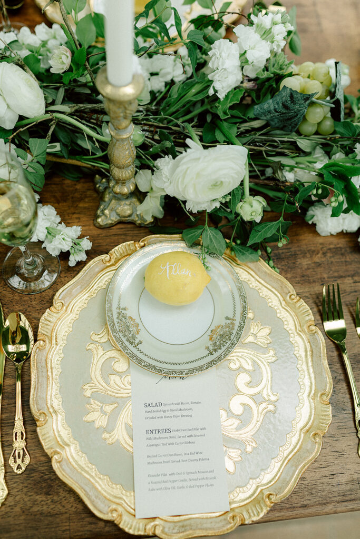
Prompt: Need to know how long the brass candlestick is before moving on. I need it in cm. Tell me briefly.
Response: Approximately 16.7 centimetres.

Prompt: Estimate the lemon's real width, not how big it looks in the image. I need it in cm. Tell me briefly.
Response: 7.2 centimetres or so.

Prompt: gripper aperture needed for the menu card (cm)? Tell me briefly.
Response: Looks like 9.2 centimetres.

